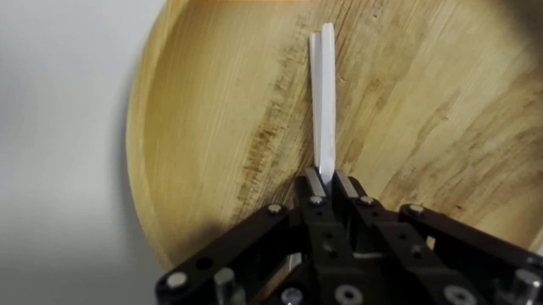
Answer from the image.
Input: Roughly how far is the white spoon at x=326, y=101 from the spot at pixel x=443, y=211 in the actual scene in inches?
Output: 4.5 inches
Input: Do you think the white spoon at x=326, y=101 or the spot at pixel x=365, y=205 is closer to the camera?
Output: the spot at pixel x=365, y=205
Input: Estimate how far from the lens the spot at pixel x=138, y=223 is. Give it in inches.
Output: 8.1 inches
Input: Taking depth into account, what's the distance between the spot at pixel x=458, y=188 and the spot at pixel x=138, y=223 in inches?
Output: 8.3 inches
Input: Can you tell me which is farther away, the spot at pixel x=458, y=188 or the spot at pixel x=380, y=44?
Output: the spot at pixel x=458, y=188
